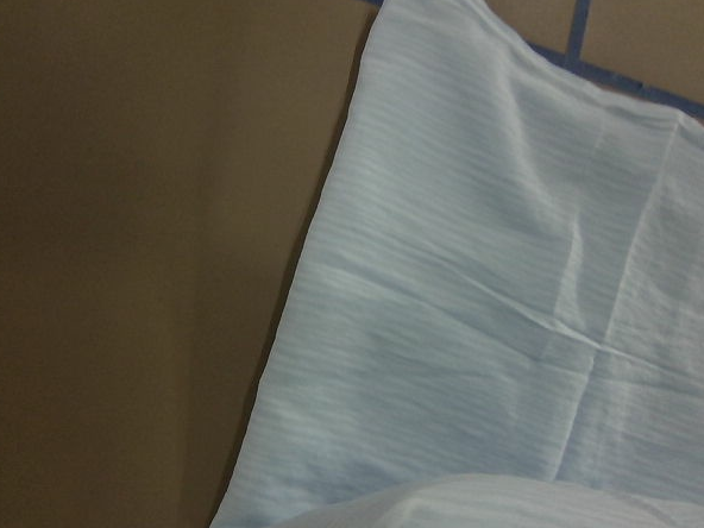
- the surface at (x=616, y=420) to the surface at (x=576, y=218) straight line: 0.129 metres
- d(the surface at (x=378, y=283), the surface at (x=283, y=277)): 0.055 metres
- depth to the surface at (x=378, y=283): 0.322 metres
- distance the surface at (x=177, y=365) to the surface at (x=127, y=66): 0.165 metres
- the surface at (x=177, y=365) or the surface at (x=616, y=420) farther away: the surface at (x=616, y=420)
